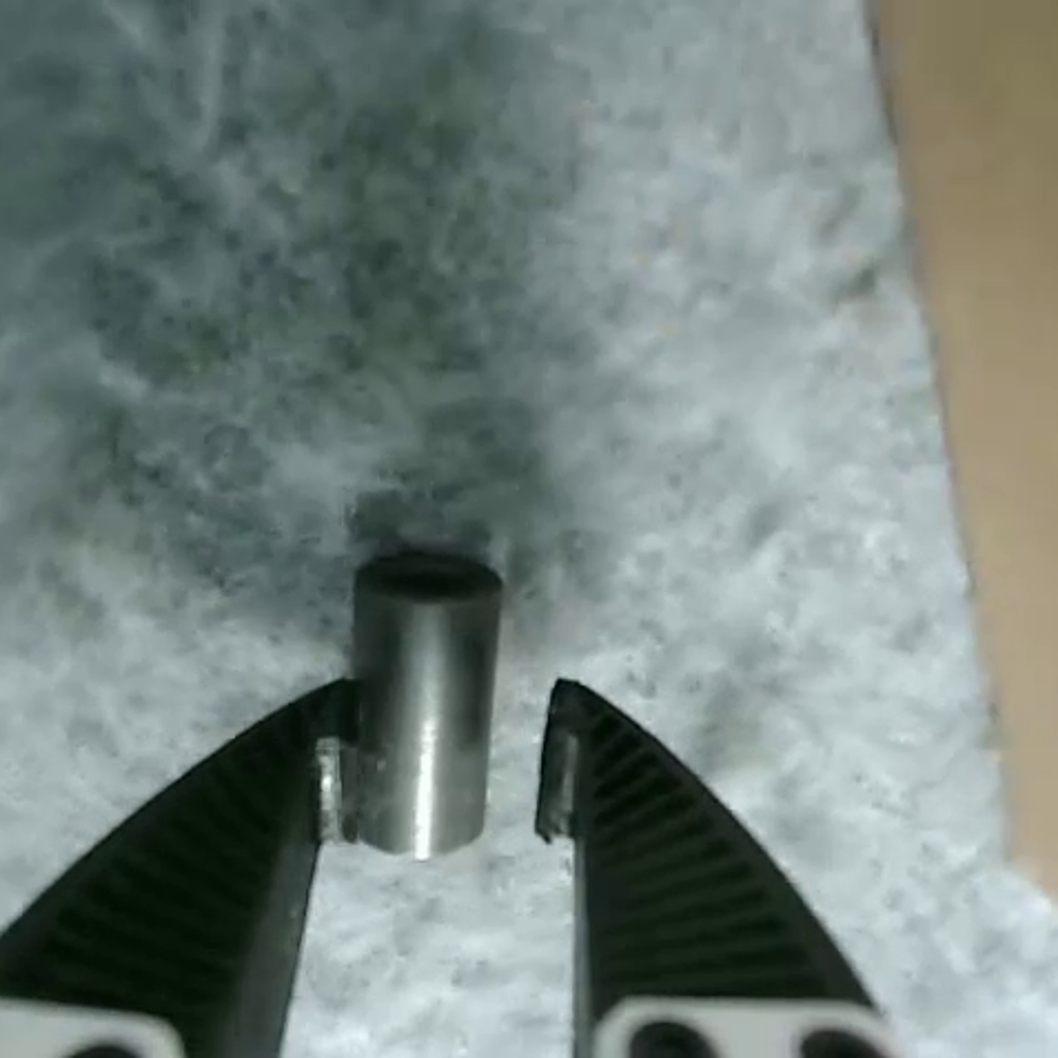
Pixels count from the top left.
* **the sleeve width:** 1.6 cm
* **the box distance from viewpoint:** 11.7 cm
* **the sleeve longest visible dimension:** 3.6 cm
